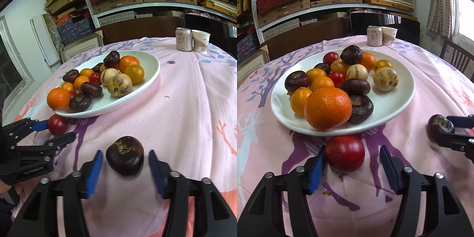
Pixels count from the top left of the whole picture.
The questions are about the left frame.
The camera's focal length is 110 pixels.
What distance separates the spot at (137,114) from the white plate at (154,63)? ~0.125 m
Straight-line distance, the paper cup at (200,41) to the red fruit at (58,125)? ~0.476 m
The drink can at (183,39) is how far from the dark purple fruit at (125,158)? ~0.417 m
